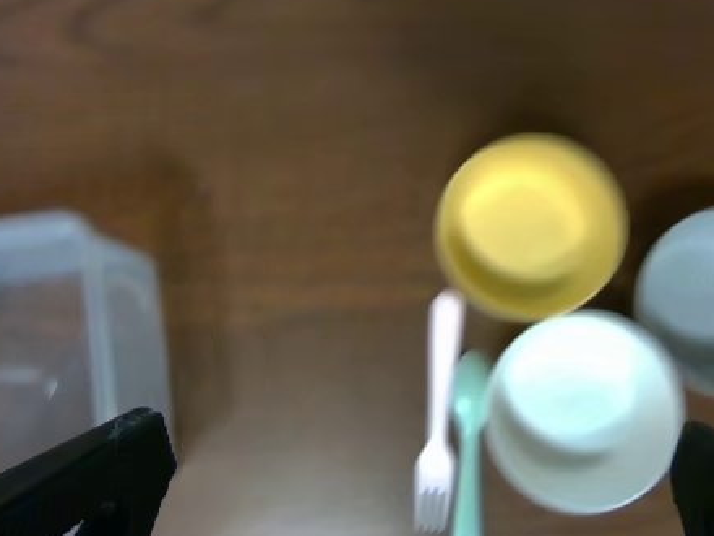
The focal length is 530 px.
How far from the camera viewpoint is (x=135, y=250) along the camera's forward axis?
0.41 meters

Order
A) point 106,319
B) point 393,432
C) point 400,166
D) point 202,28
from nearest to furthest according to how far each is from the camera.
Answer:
point 106,319, point 393,432, point 400,166, point 202,28

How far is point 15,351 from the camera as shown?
41.4 centimetres

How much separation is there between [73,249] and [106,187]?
0.171 feet

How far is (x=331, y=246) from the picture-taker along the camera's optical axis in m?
0.39

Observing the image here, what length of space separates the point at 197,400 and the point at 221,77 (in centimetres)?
24.5

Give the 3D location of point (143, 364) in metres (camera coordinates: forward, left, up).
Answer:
(0.396, 0.151, -0.069)

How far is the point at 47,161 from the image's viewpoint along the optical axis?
16.94 inches

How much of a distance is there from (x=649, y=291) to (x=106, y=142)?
42.2 centimetres

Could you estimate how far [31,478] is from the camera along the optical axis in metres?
0.08

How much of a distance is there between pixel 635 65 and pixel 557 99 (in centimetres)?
6.6

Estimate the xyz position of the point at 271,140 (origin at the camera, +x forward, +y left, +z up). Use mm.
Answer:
(409, 63, 97)

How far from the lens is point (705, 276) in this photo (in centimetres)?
35.0

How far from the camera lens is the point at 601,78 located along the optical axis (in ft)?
1.25

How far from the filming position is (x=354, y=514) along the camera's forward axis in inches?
14.38

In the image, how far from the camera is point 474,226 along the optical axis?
1.242ft

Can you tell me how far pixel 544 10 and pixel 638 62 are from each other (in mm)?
82

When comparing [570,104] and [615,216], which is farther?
[570,104]

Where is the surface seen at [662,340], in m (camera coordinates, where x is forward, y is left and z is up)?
(0.349, -0.215, -0.051)

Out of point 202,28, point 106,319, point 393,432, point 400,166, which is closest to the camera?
point 106,319

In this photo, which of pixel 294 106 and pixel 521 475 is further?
pixel 294 106

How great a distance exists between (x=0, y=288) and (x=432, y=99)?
1.159 feet

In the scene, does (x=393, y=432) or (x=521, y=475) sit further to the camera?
(x=393, y=432)
